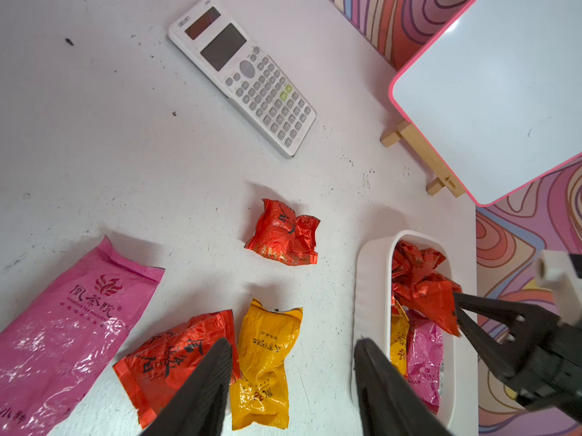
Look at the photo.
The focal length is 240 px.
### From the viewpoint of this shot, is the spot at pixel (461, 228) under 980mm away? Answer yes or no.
yes

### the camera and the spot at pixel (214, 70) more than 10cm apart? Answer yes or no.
yes

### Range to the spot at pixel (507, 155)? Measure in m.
0.424m

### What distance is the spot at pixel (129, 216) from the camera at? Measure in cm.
20.9cm

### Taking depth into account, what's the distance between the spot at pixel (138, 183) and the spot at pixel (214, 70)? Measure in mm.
131mm

